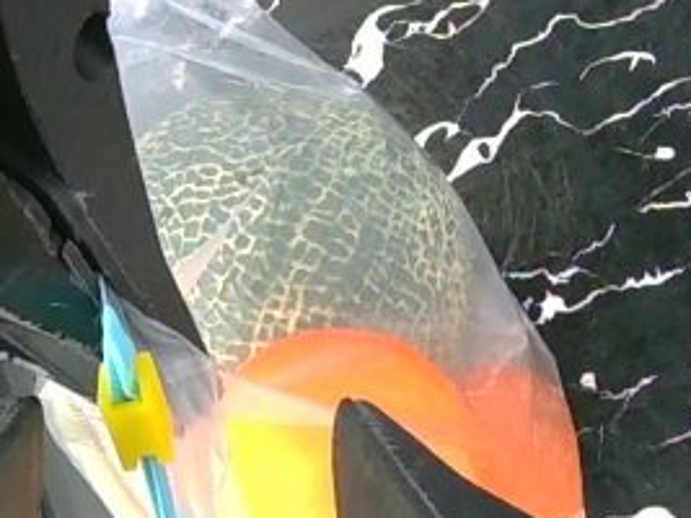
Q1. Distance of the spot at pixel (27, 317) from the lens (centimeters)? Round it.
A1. 13 cm or so.

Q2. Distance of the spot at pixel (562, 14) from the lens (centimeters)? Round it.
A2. 42 cm or so.

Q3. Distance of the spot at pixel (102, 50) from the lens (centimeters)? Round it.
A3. 13 cm or so.

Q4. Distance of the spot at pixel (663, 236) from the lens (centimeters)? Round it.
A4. 40 cm or so.

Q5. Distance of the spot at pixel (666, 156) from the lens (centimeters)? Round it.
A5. 40 cm or so.

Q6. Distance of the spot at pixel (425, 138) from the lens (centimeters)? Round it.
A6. 42 cm or so.

